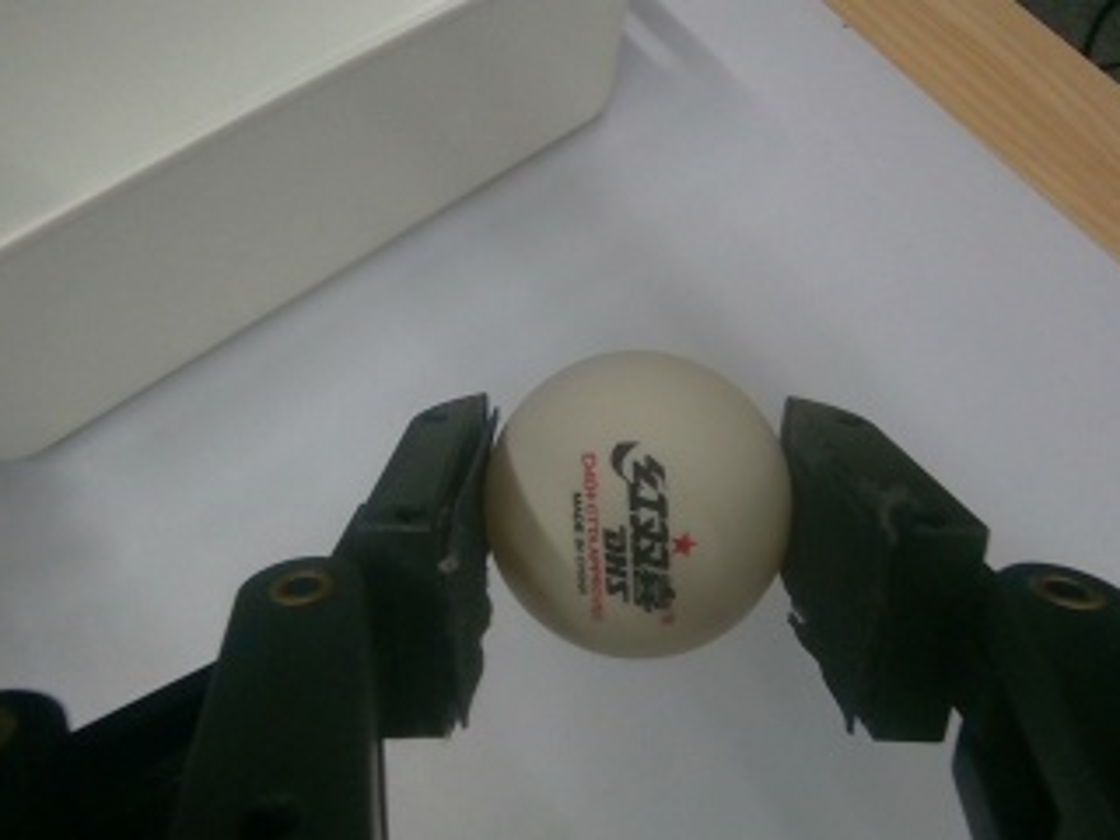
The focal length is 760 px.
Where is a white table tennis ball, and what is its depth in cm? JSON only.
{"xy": [638, 488], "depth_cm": 8.7}
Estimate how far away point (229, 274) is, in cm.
23.8
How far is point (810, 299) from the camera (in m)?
0.285
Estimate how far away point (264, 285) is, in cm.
25.5
